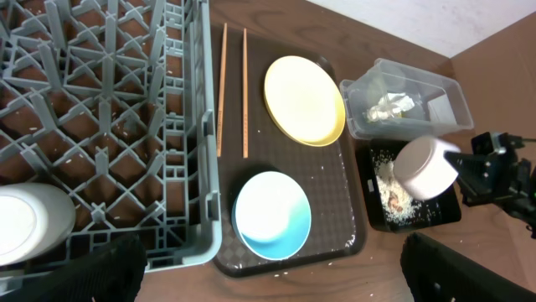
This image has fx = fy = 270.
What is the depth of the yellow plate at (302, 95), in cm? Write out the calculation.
Real span: about 18.3 cm
Edge pixels: (282, 58), (325, 145)
Apparent span = sqrt((325 - 282)^2 + (145 - 58)^2) = 97 px
Depth = focal length * real span / apparent span = 270 * 18.3 / 97 = 50.9 cm
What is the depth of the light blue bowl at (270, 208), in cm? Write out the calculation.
Real span: about 11.4 cm
Edge pixels: (244, 244), (301, 188)
Apparent span = sqrt((301 - 244)^2 + (244 - 188)^2) = 80 px
Depth = focal length * real span / apparent span = 270 * 11.4 / 80 = 38.5 cm
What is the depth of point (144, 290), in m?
0.315
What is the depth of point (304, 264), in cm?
42.5
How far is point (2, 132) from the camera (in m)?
0.281
